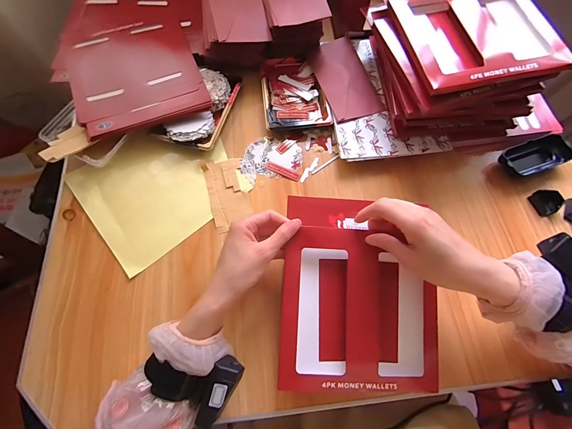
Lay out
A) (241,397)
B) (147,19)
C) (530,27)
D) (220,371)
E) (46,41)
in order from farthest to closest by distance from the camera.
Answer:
(46,41)
(147,19)
(530,27)
(241,397)
(220,371)

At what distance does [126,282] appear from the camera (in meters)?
0.398

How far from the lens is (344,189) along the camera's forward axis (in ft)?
1.484

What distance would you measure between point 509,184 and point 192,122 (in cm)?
52.8

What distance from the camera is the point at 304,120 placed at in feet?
1.653

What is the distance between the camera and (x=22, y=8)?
0.612 m

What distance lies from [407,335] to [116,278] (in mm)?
404

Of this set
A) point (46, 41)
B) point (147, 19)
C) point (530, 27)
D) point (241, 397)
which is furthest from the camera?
point (46, 41)

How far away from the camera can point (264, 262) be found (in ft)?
1.071

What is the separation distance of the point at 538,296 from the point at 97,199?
1.895ft

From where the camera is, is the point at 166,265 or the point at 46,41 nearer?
the point at 166,265

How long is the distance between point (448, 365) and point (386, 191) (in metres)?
0.252

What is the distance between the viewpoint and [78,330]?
37.4 centimetres

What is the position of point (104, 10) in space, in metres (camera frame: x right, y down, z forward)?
(-0.357, -0.401, 0.551)

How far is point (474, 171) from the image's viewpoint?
468mm

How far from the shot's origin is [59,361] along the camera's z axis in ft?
1.186

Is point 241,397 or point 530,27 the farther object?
point 530,27

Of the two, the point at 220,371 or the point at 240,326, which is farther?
the point at 240,326

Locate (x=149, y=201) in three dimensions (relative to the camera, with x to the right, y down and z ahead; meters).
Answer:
(-0.217, -0.021, 0.445)

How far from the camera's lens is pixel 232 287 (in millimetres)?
315

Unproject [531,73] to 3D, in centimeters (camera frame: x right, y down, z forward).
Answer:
(32.3, -18.5, 36.8)

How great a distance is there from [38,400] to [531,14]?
0.841 m

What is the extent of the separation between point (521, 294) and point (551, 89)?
4.602 feet
